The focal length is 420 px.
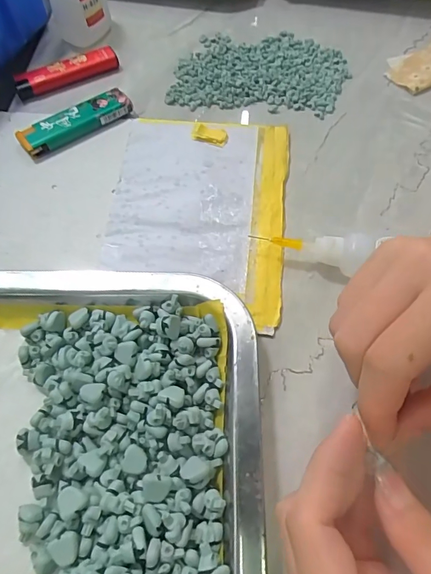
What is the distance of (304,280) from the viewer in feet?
0.804

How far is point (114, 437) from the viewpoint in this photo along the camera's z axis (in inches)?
7.44

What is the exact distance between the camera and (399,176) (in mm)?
278

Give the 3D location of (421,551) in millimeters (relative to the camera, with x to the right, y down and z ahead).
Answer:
(70, 90, 142)

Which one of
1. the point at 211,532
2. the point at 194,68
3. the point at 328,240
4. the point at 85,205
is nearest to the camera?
the point at 211,532

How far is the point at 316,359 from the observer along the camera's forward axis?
22.4 cm

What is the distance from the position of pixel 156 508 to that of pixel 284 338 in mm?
105

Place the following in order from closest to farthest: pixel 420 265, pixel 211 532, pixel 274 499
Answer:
pixel 420 265 < pixel 211 532 < pixel 274 499

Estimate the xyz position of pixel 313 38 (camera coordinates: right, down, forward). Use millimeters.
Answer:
(80, -203, 341)

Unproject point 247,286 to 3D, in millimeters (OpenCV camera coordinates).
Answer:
(18, 0, 240)

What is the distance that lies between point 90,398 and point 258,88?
248 mm

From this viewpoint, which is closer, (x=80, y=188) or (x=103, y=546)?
(x=103, y=546)

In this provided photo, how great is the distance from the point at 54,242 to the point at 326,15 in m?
0.301

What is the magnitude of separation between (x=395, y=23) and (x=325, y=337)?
292 mm

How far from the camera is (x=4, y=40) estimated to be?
31.9 centimetres

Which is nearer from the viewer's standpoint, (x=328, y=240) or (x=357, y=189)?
(x=328, y=240)

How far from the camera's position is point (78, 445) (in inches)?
7.61

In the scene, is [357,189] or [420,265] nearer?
[420,265]

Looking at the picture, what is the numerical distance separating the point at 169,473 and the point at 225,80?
10.76 inches

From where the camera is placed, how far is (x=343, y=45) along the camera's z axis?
1.103 feet

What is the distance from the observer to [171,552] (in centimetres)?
16.5

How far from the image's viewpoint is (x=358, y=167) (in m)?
0.283

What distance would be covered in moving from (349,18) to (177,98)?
0.569 feet
